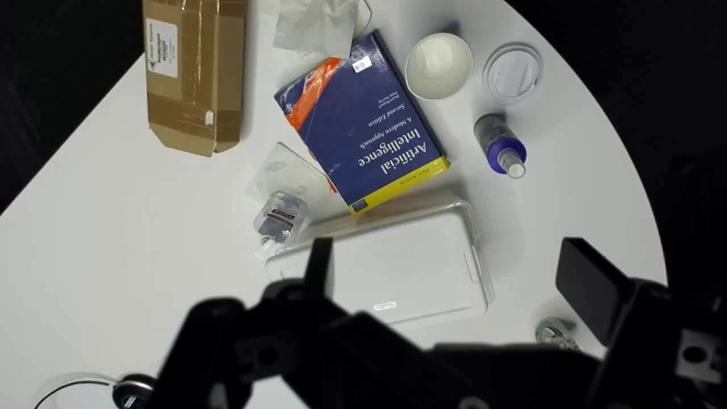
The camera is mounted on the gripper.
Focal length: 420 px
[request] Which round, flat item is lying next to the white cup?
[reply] A lid is lying next to the white cup.
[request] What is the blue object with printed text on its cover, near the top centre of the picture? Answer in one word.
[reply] Book
[request] The blue bottle at <499, 144> is how far from the textbook at <370, 122>? Answer in centimeters. Format: JSON
[reply] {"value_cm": 20.5}
[request] If I'm looking through this camera, how far away is the textbook at <370, 122>? Answer in centimeters. Format: JSON
[reply] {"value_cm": 64.8}
[request] Please report the distance between the lens and the surface at <492, 205>. Answer in centimeters. Format: JSON
[reply] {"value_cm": 74.1}
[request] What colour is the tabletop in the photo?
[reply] The tabletop is white.
